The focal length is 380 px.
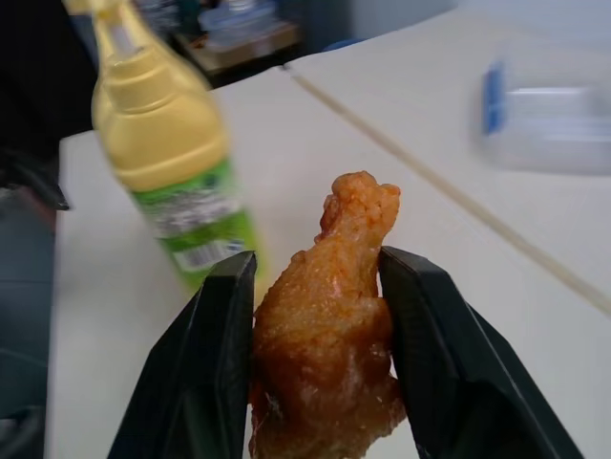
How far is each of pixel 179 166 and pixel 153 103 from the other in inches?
1.24

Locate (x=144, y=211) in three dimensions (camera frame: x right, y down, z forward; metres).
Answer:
(-0.084, -0.009, 0.203)

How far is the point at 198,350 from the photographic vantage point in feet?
0.203

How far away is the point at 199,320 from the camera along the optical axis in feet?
0.216

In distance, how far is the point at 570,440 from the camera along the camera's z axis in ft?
0.179

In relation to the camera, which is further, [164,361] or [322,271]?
[322,271]

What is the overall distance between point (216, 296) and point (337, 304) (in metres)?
0.027

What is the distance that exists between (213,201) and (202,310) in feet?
0.473

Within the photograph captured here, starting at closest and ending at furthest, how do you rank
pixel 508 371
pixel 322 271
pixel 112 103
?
pixel 508 371, pixel 322 271, pixel 112 103

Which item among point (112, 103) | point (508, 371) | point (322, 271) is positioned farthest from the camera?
point (112, 103)

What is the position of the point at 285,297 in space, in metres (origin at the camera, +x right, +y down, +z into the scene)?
(-0.003, 0.016, 0.086)

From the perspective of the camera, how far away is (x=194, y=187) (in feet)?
0.640

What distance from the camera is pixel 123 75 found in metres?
0.168

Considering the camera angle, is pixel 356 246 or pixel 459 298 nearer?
pixel 459 298

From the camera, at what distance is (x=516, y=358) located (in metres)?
0.062

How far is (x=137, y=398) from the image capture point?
5.9cm

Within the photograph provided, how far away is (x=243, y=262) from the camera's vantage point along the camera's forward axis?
0.084 meters

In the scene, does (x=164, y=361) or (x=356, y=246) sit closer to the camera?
(x=164, y=361)

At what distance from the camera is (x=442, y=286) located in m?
0.070

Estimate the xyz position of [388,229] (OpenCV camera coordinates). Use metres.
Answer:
(0.024, 0.000, 0.103)

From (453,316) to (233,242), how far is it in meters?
0.179
